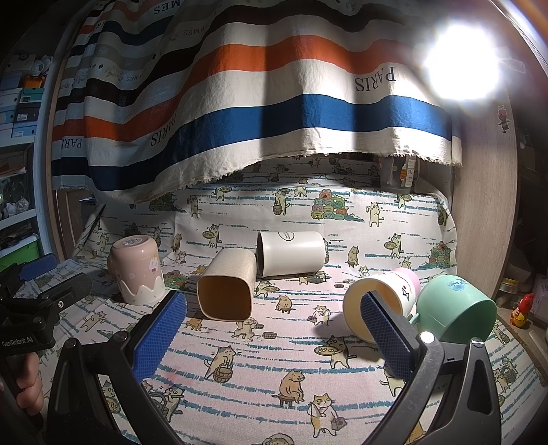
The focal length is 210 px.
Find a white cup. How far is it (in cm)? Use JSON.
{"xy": [282, 252], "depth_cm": 34.0}
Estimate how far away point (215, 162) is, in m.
0.33
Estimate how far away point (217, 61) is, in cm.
27.5
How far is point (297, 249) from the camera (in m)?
0.35
